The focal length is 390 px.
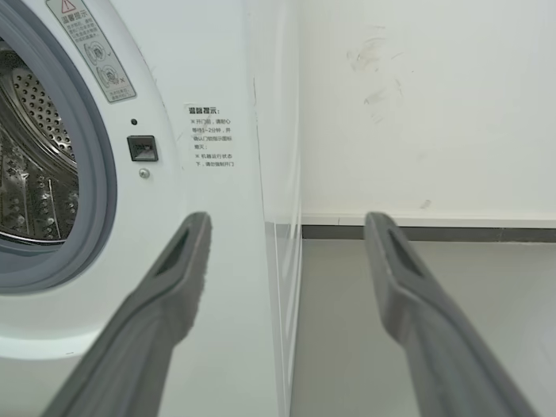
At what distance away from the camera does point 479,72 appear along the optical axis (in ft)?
2.632

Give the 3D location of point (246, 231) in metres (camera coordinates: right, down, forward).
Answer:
(-0.027, 0.019, 0.331)

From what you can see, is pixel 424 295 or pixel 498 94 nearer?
pixel 424 295

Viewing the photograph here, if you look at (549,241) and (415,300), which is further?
(549,241)

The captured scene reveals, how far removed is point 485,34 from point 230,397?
31.55 inches

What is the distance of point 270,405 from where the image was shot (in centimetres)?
45.2

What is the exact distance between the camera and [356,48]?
814mm

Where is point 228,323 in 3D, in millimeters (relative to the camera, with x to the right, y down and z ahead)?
(-50, 114, 390)

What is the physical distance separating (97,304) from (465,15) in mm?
816

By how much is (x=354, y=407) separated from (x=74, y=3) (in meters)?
0.648

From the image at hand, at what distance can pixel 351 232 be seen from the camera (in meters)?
1.038

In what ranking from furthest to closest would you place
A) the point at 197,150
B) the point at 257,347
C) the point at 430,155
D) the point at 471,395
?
the point at 430,155 → the point at 257,347 → the point at 197,150 → the point at 471,395

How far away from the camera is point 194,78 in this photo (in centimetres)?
27.1

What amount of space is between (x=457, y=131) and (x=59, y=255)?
812mm

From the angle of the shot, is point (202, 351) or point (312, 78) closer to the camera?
point (202, 351)

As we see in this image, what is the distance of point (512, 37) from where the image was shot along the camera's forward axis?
0.762 meters

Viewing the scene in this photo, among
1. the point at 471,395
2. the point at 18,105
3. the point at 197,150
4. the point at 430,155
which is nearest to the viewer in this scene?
the point at 471,395

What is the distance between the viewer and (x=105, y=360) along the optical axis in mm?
69

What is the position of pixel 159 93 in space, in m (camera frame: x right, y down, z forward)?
(-0.085, -0.082, 0.280)

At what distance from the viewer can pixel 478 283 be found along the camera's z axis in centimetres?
86.4

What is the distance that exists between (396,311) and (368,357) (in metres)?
0.691

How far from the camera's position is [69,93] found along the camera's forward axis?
30.7 centimetres

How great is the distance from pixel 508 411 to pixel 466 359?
1.0cm
